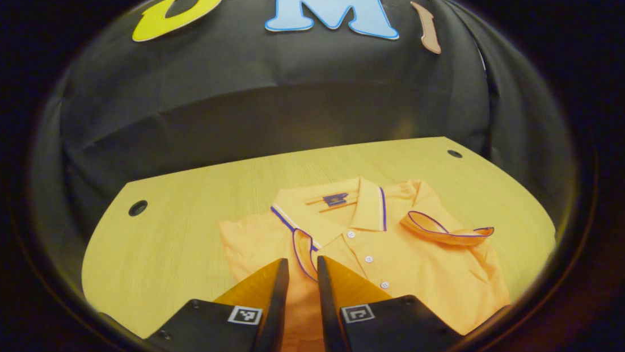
Input: What depth does the camera see point (300, 156) at (inches)? Reply in plain English.
Output: Around 17 inches.
Input: Which is at a greater distance from the camera, point (421, 176) or point (241, 239)? Reply in plain English.
Output: Point (421, 176), I'd say.
Input: Please report the distance between the lens and point (278, 163). Use inches. Reply in plain English.
Output: Depth: 16 inches.
